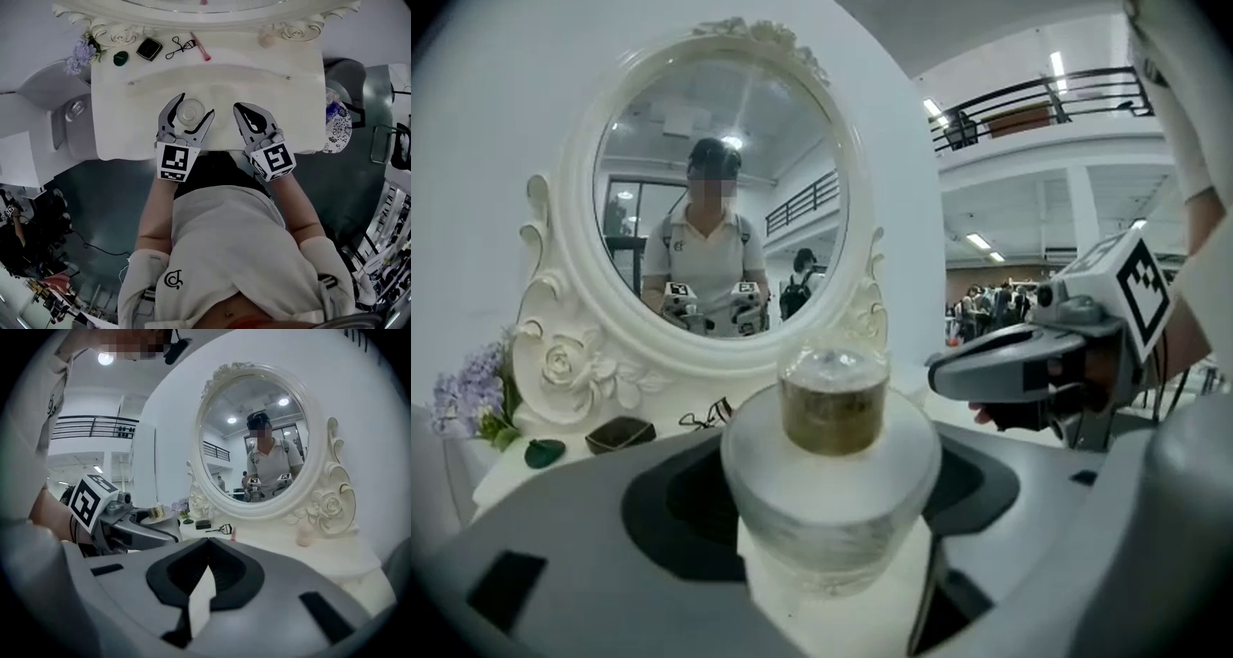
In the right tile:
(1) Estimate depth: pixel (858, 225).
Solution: Roughly 41.9 cm
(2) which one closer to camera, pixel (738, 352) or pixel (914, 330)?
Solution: Pixel (738, 352)
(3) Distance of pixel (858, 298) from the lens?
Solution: Roughly 42.9 cm
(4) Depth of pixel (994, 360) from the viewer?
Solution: Roughly 11.1 cm
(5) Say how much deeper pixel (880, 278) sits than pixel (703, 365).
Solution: Roughly 21.9 cm
